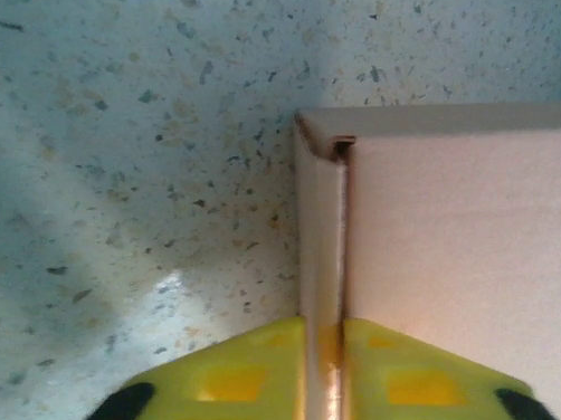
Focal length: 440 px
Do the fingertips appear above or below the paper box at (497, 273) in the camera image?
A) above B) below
B
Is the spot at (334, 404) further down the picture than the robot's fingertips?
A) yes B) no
A
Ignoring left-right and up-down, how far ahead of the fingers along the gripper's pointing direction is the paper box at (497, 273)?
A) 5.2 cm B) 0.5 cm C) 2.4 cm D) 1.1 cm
C
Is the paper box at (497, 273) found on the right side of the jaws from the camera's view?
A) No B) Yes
B
